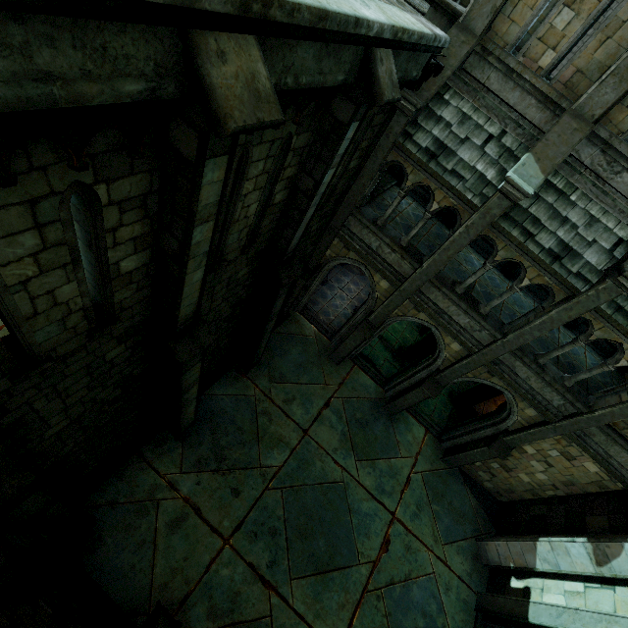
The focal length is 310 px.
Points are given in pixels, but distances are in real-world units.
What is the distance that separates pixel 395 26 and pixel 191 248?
4232 mm

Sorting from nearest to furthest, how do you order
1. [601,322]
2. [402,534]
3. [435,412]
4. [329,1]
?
[329,1] → [601,322] → [402,534] → [435,412]

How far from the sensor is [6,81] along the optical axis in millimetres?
1800

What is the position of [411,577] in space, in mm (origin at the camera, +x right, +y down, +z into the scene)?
(3233, 8725, 10398)

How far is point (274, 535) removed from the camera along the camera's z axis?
9.46 m

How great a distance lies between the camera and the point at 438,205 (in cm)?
868

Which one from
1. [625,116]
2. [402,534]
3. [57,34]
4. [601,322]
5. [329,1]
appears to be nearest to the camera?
[57,34]

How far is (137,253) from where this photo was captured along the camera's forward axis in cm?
411

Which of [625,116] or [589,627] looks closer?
[625,116]

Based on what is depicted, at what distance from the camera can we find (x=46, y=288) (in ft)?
11.1

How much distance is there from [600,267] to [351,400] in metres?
9.04

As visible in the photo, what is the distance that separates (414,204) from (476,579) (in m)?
14.7

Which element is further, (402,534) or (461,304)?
(402,534)

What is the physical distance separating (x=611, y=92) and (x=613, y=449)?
9.64 m

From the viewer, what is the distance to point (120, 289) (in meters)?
4.37

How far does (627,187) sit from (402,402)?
926cm

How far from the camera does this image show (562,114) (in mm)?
6977

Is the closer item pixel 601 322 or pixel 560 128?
pixel 560 128

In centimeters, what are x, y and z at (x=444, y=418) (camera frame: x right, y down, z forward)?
(615, 495, 1486)

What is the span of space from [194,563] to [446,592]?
8.44 meters

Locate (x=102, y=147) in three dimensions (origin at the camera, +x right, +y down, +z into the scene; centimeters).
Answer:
(-185, -146, 275)

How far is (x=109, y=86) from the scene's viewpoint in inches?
87.0

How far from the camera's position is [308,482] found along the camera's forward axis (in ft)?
35.0
